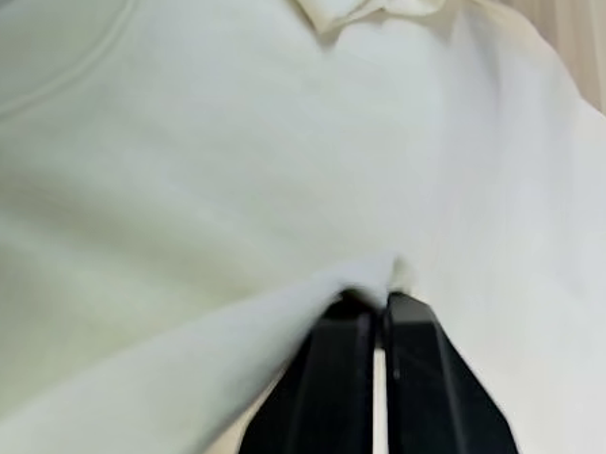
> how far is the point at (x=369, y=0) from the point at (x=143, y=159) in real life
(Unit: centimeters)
13.4 cm
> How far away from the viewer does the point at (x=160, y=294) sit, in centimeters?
10.7 cm
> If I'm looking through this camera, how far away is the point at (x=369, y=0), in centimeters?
19.4 cm
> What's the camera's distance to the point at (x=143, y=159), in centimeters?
11.6 cm
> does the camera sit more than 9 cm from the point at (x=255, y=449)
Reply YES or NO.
NO
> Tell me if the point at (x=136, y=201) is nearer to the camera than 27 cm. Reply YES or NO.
YES
